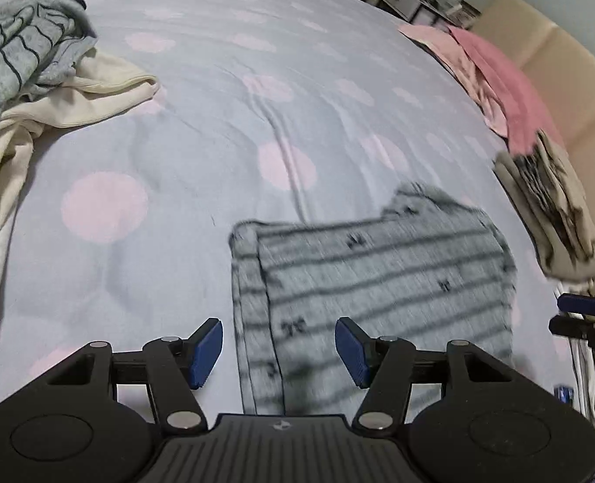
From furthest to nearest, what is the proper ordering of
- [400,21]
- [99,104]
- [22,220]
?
[400,21], [99,104], [22,220]

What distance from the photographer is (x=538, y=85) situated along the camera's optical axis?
1.016m

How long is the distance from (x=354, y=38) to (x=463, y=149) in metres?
0.397

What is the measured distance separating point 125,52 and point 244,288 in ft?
1.141

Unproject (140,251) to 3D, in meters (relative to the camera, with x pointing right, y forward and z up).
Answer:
(-0.112, 0.214, -0.007)

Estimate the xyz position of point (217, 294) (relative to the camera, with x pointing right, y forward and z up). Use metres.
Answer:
(-0.056, 0.224, -0.038)

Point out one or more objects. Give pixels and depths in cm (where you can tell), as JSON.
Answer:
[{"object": "polka-dot bedsheet", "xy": [209, 131], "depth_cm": 30.5}, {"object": "grey striped garment", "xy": [380, 288]}]

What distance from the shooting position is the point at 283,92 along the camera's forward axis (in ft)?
1.308

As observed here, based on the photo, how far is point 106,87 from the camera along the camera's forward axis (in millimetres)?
260

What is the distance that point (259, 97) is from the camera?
36.9 centimetres

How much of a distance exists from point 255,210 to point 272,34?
425 mm

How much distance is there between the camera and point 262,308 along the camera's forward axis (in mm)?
232

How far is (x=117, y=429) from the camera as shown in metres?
0.049

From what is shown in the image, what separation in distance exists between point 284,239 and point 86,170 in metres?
0.179

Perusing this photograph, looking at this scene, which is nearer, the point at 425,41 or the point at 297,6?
the point at 297,6

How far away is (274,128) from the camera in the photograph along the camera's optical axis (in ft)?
1.140

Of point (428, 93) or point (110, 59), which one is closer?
point (110, 59)

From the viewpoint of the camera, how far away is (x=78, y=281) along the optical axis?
183mm
